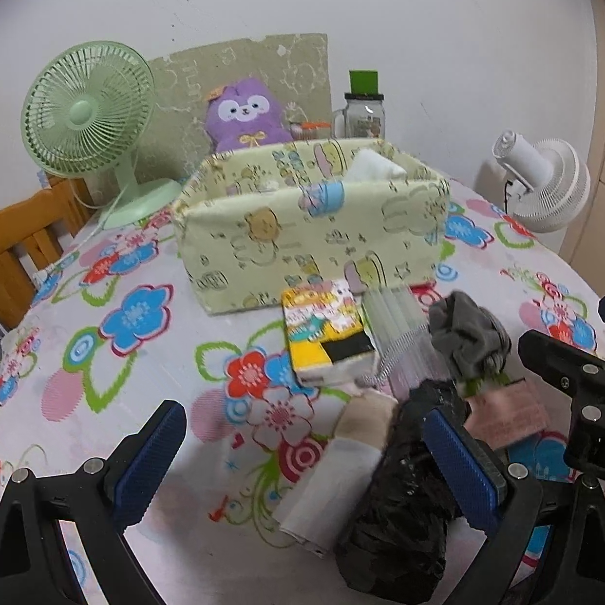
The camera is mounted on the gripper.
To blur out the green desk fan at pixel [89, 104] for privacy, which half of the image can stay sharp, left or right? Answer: right
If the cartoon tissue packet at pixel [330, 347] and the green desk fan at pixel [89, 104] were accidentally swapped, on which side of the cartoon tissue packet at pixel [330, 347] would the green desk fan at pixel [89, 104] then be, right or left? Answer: right
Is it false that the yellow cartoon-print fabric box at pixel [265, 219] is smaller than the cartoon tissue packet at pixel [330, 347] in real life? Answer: yes
